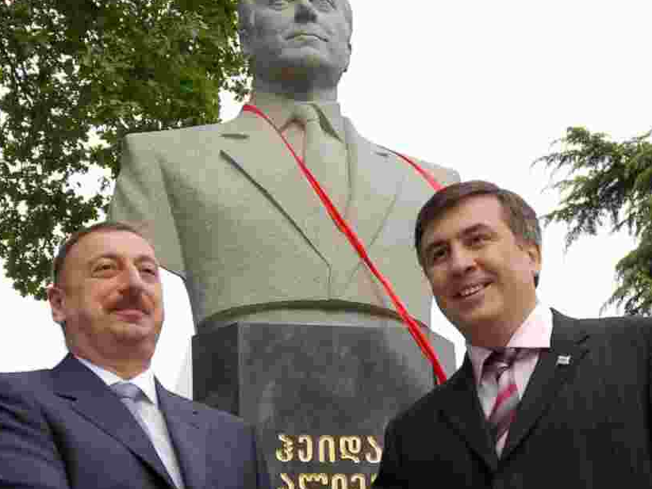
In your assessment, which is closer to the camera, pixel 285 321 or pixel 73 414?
pixel 73 414

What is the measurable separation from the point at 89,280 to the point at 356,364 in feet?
4.91

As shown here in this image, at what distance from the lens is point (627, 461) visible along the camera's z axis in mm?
2644

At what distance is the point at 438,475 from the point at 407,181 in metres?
2.54

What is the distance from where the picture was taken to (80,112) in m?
9.77

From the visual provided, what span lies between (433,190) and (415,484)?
257 cm

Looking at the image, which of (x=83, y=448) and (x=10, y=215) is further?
(x=10, y=215)

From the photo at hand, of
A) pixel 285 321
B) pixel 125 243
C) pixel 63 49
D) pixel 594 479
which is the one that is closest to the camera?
pixel 594 479

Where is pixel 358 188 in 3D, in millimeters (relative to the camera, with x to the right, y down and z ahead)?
(131, -229, 5028)

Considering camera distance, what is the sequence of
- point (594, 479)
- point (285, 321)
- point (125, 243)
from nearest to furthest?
point (594, 479) → point (125, 243) → point (285, 321)

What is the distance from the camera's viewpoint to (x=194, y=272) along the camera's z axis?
15.7 feet

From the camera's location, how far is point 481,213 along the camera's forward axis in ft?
9.72

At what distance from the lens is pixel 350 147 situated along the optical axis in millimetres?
5216

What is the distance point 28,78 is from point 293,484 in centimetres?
684

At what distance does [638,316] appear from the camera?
2926mm

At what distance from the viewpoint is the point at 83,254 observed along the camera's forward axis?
329cm

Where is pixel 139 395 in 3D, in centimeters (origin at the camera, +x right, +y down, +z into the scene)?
(-47, 38, 313)

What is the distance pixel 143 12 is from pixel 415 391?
590cm

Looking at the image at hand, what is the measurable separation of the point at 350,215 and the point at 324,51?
0.74 m

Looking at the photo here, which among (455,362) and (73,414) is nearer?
(73,414)

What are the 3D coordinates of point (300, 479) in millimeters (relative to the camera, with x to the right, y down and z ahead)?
(-90, 821, 4308)

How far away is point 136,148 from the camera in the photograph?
5031mm

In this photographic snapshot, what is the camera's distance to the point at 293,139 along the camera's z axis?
17.0 feet
